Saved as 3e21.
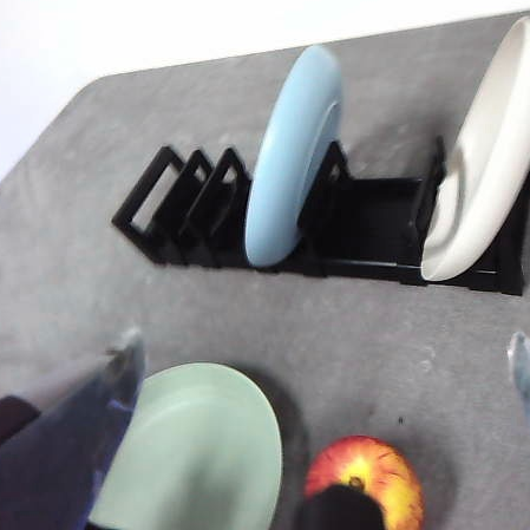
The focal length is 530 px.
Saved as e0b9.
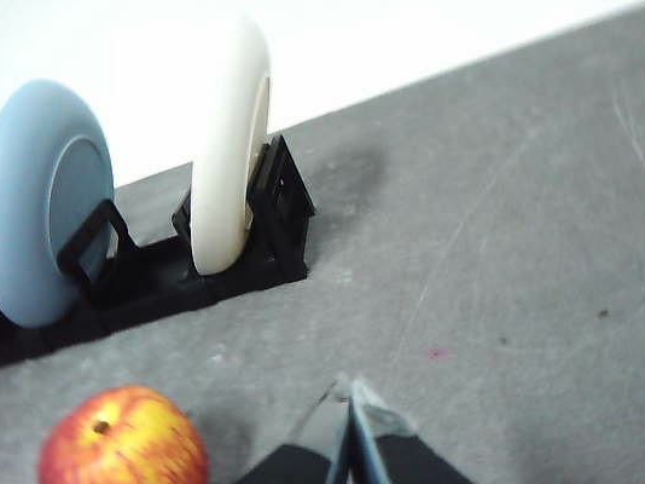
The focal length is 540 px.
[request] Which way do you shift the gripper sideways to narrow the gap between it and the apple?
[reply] Left
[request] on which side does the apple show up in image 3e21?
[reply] Right
